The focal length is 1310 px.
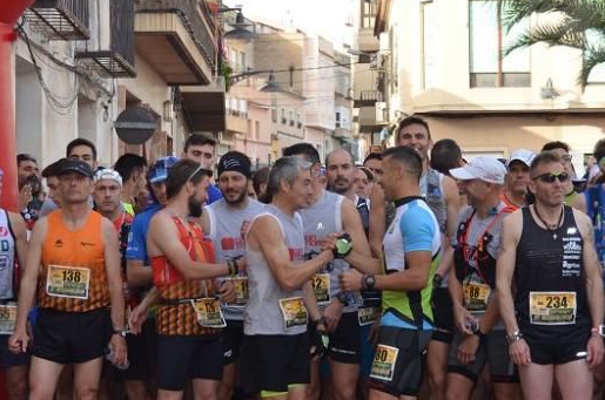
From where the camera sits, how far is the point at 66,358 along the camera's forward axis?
7.75 m

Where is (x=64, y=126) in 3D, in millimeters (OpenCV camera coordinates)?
(-3311, -1027, 18242)

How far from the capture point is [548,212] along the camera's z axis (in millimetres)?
7411

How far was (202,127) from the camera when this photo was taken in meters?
42.9

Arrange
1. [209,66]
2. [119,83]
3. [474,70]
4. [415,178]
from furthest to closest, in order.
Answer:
[474,70] → [209,66] → [119,83] → [415,178]

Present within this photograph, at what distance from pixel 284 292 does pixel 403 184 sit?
0.92m

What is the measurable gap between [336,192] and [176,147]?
89.3 feet

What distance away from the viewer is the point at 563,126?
128 feet

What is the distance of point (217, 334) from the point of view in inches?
306

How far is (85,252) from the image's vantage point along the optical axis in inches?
308

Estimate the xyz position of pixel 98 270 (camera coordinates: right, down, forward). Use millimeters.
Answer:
(-1223, 422, 7851)

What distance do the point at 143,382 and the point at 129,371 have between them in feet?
0.51

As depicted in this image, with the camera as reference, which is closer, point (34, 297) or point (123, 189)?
point (34, 297)

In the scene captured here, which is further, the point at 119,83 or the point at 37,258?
the point at 119,83

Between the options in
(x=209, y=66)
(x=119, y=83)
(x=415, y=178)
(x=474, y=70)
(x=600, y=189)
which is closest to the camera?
(x=415, y=178)

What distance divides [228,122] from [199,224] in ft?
201

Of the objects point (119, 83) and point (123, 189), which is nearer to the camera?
point (123, 189)

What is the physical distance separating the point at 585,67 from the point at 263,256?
74.4 feet

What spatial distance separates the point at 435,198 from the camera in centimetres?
838

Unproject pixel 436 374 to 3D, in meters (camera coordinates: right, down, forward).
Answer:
(0.83, 1.09, 8.13)

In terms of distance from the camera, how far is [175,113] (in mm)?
32498

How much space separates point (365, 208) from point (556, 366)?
6.91 feet

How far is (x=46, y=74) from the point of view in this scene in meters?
16.7
